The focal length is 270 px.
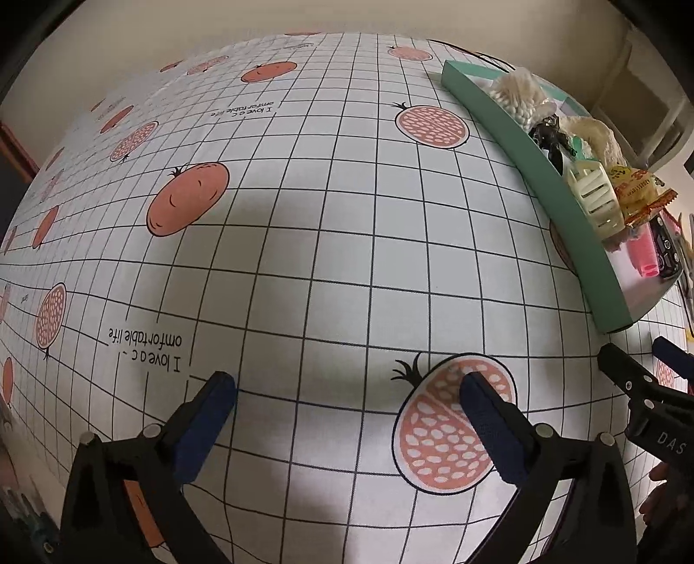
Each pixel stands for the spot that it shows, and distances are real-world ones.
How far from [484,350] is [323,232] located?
104 mm

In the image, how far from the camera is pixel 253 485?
0.318ft

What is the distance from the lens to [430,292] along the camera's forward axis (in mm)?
129

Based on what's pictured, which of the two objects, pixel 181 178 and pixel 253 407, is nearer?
pixel 253 407

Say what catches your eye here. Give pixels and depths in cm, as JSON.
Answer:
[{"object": "tray", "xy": [534, 173], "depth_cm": 14.5}]

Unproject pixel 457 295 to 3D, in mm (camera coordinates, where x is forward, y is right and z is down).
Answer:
(128, 57, -1)

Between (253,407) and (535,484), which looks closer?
(535,484)

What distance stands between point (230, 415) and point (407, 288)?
4.15 inches

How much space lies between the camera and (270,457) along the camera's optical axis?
0.336 feet

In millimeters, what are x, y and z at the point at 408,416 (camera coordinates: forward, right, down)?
(109, 28, 53)

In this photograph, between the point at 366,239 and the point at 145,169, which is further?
the point at 145,169

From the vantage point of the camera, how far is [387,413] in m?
0.110

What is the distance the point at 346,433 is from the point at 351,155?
0.166 m

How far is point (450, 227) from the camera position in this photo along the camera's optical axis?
14.2 centimetres

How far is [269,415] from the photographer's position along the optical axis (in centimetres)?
10.9

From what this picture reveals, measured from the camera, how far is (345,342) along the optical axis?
0.397 feet

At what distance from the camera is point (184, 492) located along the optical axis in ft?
0.303

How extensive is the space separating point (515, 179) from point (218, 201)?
215 millimetres
